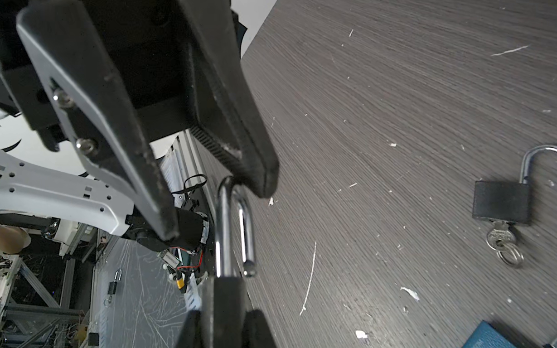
(1) camera to the held padlock at (x=226, y=300) distance pls
(in mm) Roughly is fine.
Solution: 78 millimetres
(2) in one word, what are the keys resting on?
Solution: table
(3) Estimate how far from the lens the point at (x=490, y=151) is. (in mm) Roughly is fine.
Solution: 287 millimetres
(4) How far would I have to move to get from the held padlock at (x=226, y=300) to the point at (x=510, y=336) in a straight line, in mm? Roughly is fine.
Solution: 251 millimetres
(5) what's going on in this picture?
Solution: a robot gripper is at an open padlock's shackle above a scratched surface, with another open padlock and its keys lying off to the right.
(6) Measure how far the point at (x=443, y=183) and the point at (x=490, y=151) are from each other. (in mm) Roughly is fine.
Solution: 42 millimetres
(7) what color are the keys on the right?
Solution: silver
